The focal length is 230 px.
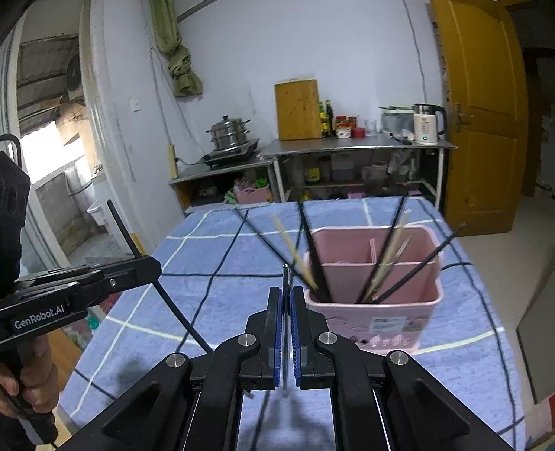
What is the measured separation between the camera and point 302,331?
3.24 inches

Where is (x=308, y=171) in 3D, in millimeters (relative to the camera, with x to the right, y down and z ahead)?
(220, -382, 1593)

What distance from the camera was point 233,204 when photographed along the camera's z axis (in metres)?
1.488

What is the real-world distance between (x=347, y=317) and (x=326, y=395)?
108 mm

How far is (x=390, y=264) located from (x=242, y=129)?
143.1 centimetres

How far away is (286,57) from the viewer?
132.6cm

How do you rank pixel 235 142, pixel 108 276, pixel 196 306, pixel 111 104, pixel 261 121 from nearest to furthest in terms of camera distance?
pixel 108 276, pixel 196 306, pixel 111 104, pixel 235 142, pixel 261 121

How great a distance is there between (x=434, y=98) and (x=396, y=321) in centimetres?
179.1

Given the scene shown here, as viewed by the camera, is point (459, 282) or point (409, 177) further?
point (409, 177)

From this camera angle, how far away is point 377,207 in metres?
0.565

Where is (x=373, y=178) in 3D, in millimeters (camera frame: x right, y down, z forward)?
(666, -333, 1481)

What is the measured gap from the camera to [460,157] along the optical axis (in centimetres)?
107.4

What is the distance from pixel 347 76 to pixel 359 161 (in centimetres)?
64.5

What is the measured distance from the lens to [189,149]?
1640 mm

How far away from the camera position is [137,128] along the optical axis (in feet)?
3.714

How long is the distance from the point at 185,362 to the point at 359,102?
1732 mm

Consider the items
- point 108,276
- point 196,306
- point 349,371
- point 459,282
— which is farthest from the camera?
point 196,306

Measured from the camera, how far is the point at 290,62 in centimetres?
134.3

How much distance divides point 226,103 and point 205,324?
1684 millimetres

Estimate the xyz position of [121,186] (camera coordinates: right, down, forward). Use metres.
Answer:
(-0.960, -0.255, 1.159)

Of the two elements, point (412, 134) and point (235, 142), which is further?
point (235, 142)

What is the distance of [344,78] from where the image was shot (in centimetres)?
132.7
